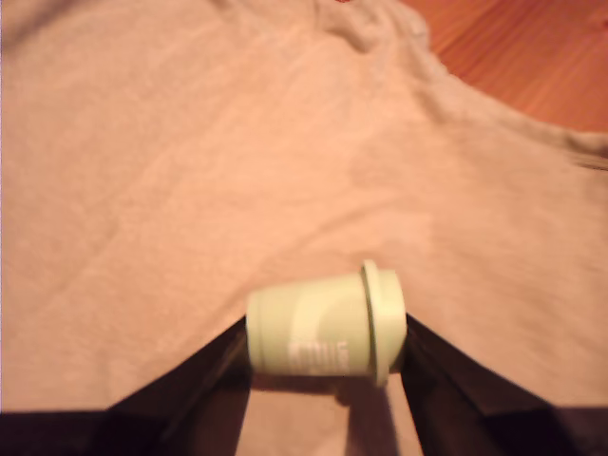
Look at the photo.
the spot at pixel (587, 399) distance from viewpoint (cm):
14.3
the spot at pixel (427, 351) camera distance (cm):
9.9
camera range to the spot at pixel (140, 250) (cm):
15.2
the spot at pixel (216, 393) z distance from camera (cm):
9.2
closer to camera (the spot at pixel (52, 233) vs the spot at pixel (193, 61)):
spot at pixel (52, 233)
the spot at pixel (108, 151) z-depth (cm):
16.8
